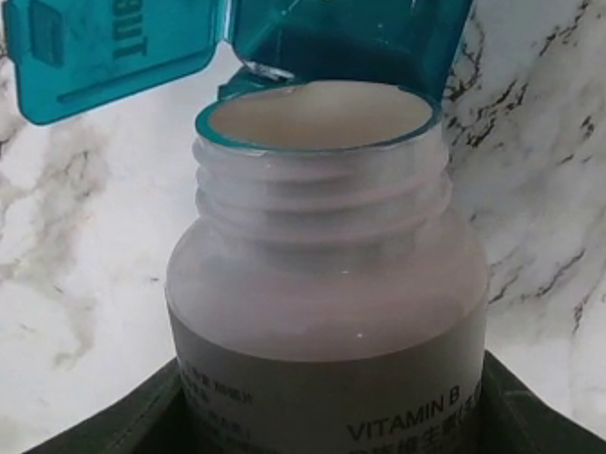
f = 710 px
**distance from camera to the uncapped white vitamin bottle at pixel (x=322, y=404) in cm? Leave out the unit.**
10

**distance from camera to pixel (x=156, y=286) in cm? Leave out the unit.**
20

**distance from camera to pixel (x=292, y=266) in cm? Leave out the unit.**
9

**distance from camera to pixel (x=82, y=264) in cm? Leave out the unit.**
20

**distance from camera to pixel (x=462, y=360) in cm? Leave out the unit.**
10

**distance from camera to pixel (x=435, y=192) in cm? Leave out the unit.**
10

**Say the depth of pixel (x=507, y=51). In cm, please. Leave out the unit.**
14

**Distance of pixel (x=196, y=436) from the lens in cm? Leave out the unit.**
11

